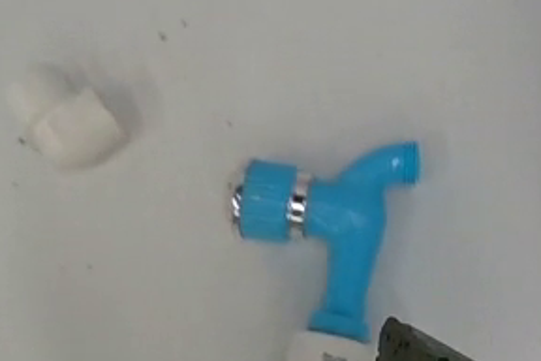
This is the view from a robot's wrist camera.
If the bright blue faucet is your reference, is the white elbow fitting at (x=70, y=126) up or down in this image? Up.
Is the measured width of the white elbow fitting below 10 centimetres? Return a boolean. True
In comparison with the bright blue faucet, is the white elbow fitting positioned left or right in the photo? Left.
